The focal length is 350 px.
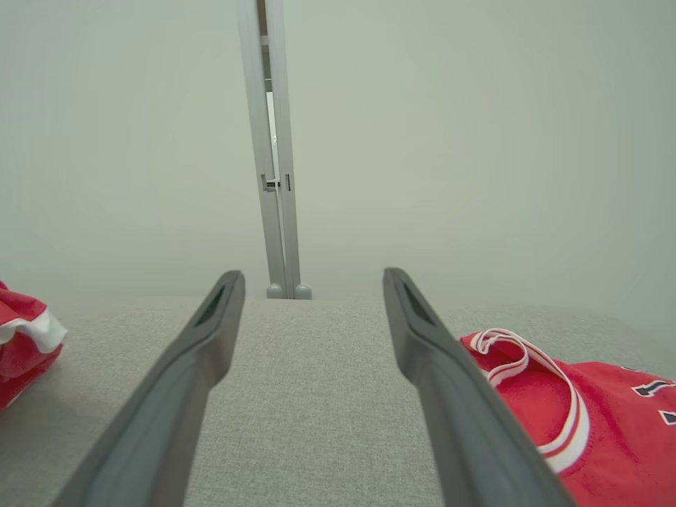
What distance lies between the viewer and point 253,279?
2.709 ft

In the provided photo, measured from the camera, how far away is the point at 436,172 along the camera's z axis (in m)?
0.704

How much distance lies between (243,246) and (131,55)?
45.8 centimetres

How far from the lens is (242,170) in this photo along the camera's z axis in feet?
2.390

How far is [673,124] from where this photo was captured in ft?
2.126

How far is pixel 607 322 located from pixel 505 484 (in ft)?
1.763

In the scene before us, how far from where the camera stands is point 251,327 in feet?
1.445

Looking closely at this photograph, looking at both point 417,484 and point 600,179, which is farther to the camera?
point 600,179

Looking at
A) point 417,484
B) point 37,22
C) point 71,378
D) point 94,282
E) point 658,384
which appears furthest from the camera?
point 94,282

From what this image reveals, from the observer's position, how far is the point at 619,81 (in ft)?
2.058

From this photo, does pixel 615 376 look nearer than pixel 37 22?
Yes

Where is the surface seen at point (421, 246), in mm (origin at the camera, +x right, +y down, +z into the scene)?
(177, -16, 765)

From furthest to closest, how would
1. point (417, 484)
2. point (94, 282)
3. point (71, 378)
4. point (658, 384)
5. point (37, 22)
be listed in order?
point (94, 282) > point (37, 22) > point (71, 378) > point (658, 384) > point (417, 484)

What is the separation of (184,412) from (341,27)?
0.704 m

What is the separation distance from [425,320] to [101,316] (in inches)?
20.58

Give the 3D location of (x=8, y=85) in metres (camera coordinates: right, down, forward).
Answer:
(-0.741, -0.382, 0.685)

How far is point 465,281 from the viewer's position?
0.790 m

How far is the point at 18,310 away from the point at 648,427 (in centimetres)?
45.8

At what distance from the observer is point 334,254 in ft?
2.587

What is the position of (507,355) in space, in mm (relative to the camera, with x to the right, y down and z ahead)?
(149, 91, 322)

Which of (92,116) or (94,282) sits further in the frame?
(94,282)

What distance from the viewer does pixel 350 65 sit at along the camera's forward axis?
0.640 metres

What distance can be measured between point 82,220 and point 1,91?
0.337 metres
